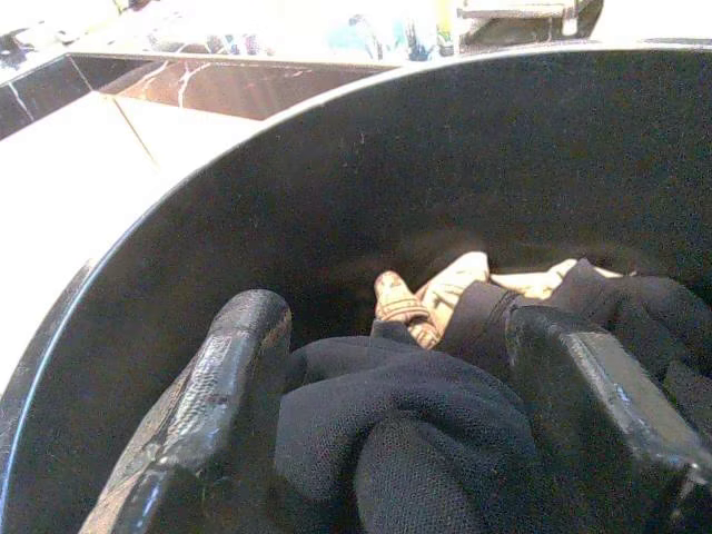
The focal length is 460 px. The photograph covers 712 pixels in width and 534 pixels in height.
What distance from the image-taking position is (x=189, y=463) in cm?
5.6

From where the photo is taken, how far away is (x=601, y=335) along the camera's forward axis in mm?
77

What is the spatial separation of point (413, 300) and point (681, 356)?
13.8 cm

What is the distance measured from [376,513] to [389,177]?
20.6cm

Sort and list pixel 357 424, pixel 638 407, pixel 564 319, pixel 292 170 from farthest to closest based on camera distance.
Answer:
pixel 292 170 → pixel 357 424 → pixel 564 319 → pixel 638 407

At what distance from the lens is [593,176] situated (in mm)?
246

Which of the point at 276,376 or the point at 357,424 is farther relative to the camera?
the point at 357,424

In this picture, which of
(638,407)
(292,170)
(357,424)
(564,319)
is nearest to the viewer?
(638,407)

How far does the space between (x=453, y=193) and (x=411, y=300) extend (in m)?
0.07

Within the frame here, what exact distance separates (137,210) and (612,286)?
0.775 feet

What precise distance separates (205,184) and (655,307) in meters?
0.23

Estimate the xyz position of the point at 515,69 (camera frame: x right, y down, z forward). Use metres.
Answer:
(0.079, -0.100, 0.227)

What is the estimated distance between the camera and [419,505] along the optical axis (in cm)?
9.5

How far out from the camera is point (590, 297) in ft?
0.77

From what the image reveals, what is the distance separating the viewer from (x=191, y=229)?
0.22 m

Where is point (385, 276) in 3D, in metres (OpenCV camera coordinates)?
(0.016, 0.006, 0.292)

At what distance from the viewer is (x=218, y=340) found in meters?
0.07

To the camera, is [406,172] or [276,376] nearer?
[276,376]

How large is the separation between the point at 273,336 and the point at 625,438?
5.6 cm

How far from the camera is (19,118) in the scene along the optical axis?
2.816ft

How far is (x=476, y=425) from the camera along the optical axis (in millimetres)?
114

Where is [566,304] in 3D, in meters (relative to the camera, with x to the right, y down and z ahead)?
(0.108, 0.020, 0.236)

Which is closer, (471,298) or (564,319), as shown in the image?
(564,319)
